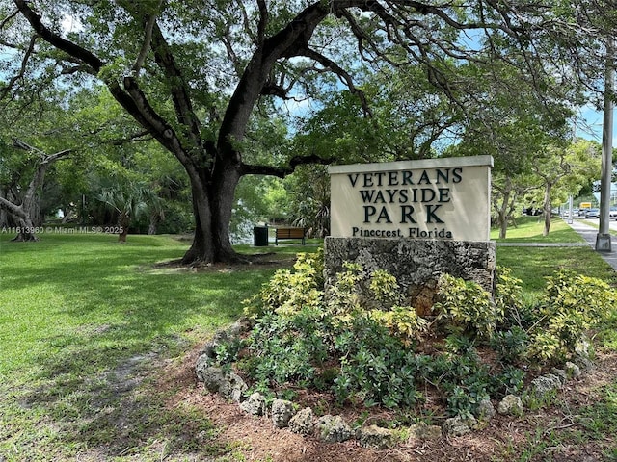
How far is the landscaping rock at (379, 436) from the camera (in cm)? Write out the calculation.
Edge pixels: (356, 433), (396, 440)
Real span ≈ 24.4 cm
Span in pixels = √((396 - 356)² + (440 - 433)²) = 41 px
Focal length ≈ 410 px
Depth = focal length × real span / span in pixels = 410 × 24.4 / 41 = 244.0 cm
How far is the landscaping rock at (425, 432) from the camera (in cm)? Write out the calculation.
Edge pixels: (408, 431), (442, 432)
Real span ≈ 21.0 cm
Span in pixels = √((442 - 408)² + (432 - 431)²) = 34 px
Depth = focal length × real span / span in pixels = 410 × 21.0 / 34 = 253.2 cm
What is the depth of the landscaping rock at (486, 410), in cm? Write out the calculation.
Edge pixels: (486, 398), (486, 420)
Real span ≈ 14.7 cm
Span in pixels = 420 - 398 = 22 px
Depth = focal length × real span / span in pixels = 410 × 14.7 / 22 = 274.0 cm
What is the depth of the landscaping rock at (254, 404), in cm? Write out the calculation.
Edge pixels: (239, 405), (265, 405)
Real span ≈ 18.7 cm
Span in pixels = 265 - 239 = 26 px
Depth = focal length × real span / span in pixels = 410 × 18.7 / 26 = 294.9 cm
